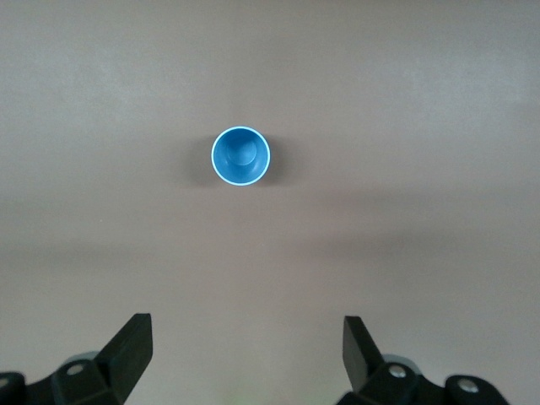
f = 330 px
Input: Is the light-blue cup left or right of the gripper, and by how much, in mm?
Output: Left: 37 mm.
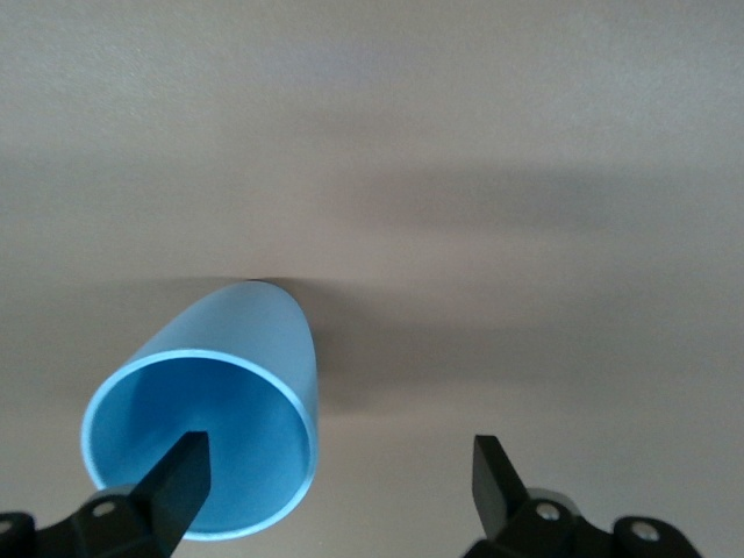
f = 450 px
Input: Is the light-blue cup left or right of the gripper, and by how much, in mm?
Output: Left: 60 mm.
